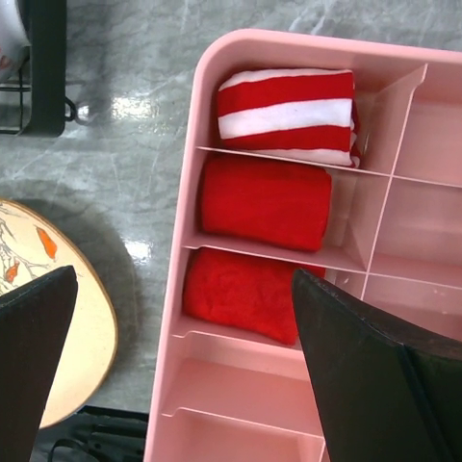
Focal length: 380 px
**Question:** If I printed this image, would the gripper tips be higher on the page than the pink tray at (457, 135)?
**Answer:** no

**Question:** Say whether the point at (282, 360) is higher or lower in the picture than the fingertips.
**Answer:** lower

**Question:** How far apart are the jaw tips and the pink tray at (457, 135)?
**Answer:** 9.3 in

